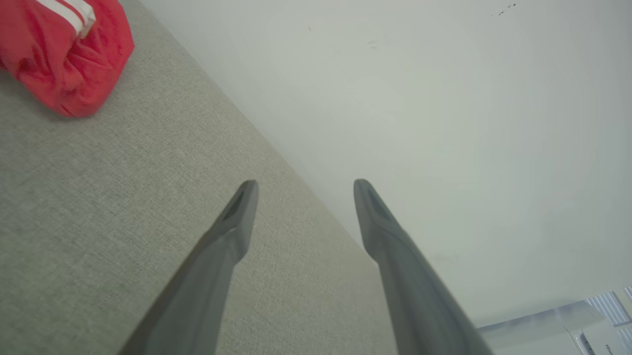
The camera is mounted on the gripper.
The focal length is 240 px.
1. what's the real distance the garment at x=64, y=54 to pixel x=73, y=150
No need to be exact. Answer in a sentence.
From the garment at x=64, y=54 to pixel x=73, y=150 it is 7cm.
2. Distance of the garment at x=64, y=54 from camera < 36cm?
Yes.
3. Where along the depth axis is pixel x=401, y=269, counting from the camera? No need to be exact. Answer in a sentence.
Pixel x=401, y=269 appears at a camera distance of 7cm.
